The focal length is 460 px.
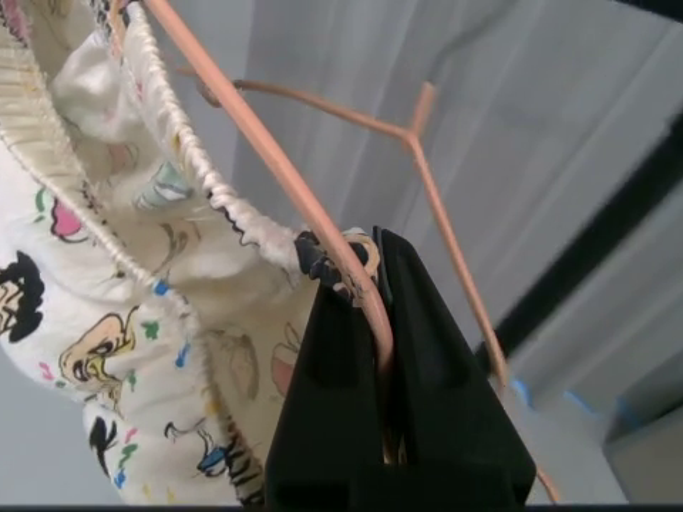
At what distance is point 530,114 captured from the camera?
0.794 m

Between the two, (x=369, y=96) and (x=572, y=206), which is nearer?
(x=369, y=96)

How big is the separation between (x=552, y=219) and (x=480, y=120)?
33.4cm

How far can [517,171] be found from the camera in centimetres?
89.0

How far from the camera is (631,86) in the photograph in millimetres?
766

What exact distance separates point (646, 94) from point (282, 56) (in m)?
0.609

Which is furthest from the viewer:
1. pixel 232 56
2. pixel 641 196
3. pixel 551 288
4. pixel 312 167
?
pixel 312 167

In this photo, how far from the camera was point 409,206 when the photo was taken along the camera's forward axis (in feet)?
3.005

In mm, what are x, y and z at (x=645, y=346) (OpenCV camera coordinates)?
(851, 254, 1300)

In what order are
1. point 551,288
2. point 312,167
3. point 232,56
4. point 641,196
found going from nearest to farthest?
1. point 641,196
2. point 551,288
3. point 232,56
4. point 312,167

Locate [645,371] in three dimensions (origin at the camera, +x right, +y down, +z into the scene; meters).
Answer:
(0.903, 0.346, 1.380)

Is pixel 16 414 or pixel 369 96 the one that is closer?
pixel 369 96

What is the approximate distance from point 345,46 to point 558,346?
1047mm

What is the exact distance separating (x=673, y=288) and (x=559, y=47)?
2.521 feet

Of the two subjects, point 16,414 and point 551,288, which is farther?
point 16,414

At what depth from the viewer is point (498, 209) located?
3.161 ft

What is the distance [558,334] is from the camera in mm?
1281

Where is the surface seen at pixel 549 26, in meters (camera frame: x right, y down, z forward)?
(0.305, -0.337, 0.679)

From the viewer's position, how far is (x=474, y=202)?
37.07 inches

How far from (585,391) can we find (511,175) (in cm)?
90.6

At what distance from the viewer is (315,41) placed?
672mm

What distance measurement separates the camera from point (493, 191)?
923 mm

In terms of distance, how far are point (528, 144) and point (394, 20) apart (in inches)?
13.76
